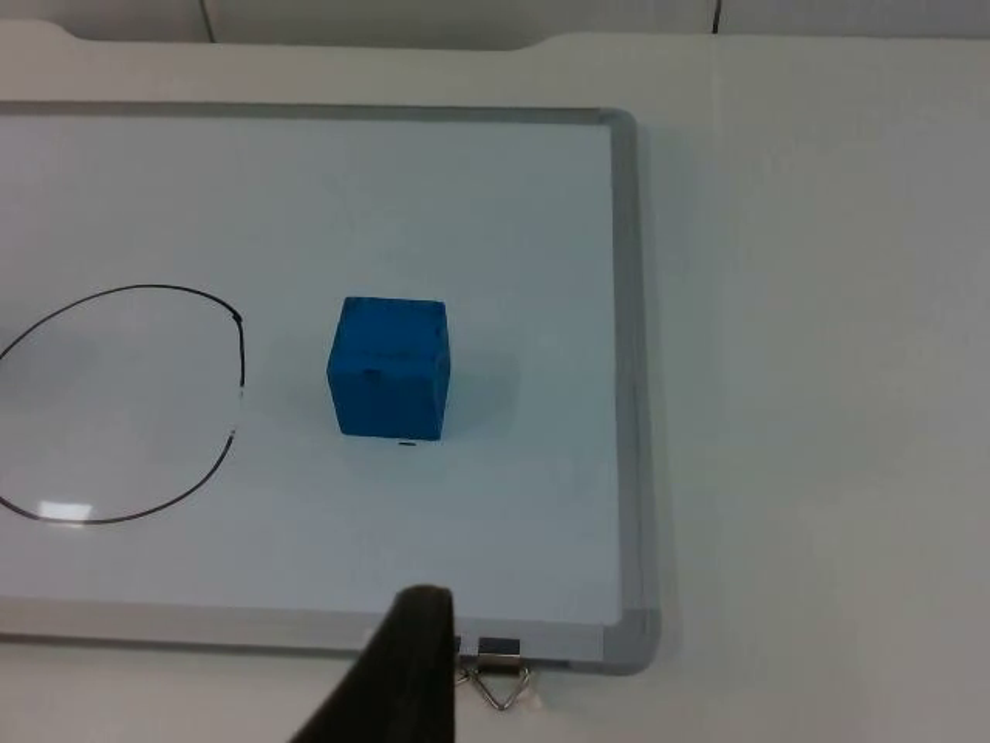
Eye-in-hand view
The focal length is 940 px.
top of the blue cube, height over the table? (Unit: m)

0.058 m

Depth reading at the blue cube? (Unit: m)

0.427 m

